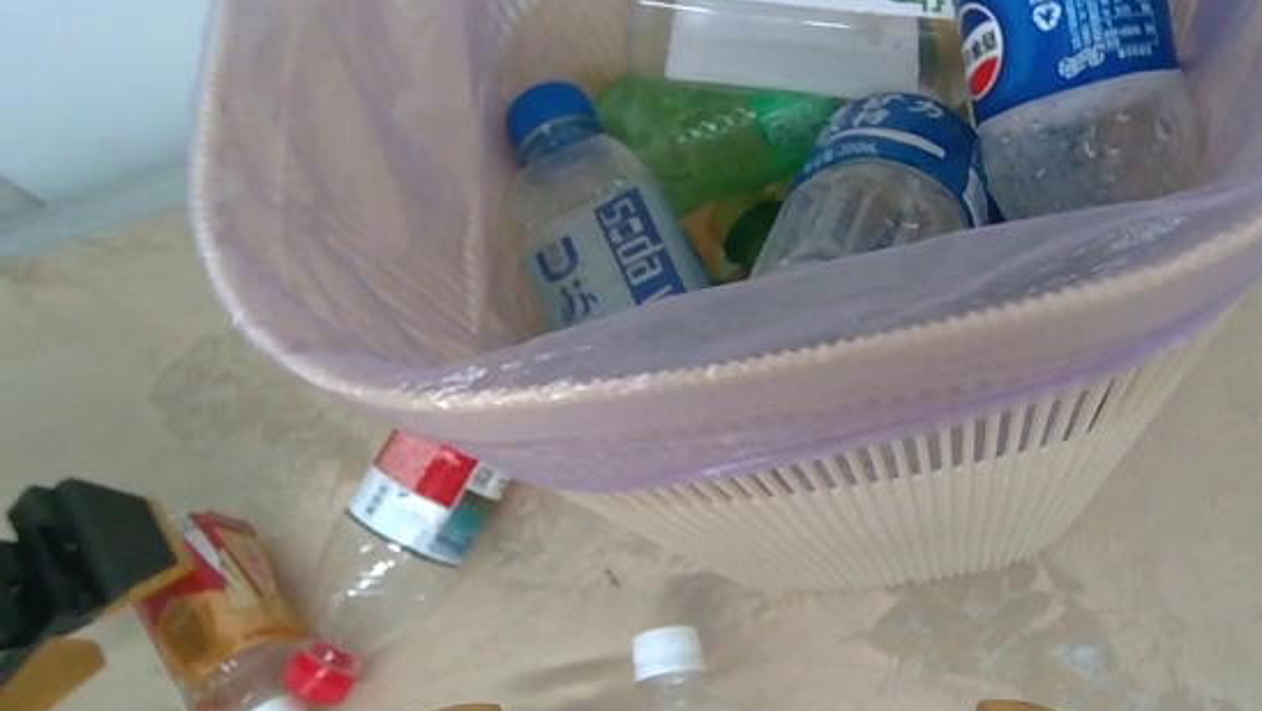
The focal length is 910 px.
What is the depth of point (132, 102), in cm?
68.4
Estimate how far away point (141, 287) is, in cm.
61.5
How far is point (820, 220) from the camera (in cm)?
26.7
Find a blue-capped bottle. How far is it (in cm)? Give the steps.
Position in the image: (607, 248)
Edges: (519, 224), (649, 176)
Span in the image = √((649 - 519)² + (224 - 176)²) = 139 px
Physical span ≈ 4.6 cm
Depth = focal length × physical span / span in the image = 910 × 4.6 / 139 = 30.1 cm
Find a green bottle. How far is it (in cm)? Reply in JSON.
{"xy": [716, 144], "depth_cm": 35.3}
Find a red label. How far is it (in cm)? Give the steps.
Position in the image: (423, 467)
Edges: (386, 447), (464, 486)
Span in the image = √((464 - 386)² + (486 - 447)²) = 87 px
Physical span ≈ 4.4 cm
Depth = focal length × physical span / span in the image = 910 × 4.4 / 87 = 46.0 cm
